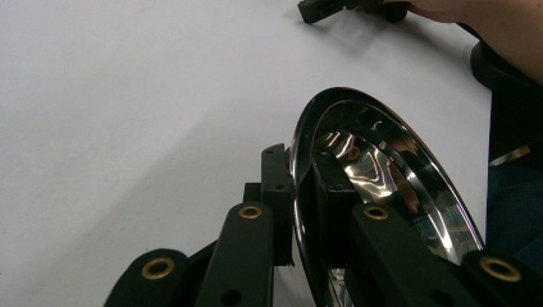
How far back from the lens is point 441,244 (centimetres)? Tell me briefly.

It's about 15.2cm away.

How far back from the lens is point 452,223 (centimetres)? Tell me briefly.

It's about 15.3cm away.

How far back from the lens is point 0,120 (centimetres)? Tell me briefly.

It's about 15.1cm away.

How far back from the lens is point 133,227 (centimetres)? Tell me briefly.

It's about 14.8cm away.

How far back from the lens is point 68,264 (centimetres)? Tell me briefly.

It's about 13.2cm away.

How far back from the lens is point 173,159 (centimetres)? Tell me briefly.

It's about 17.2cm away.

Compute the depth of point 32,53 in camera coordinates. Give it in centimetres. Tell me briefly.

It's roughly 17.4cm from the lens.

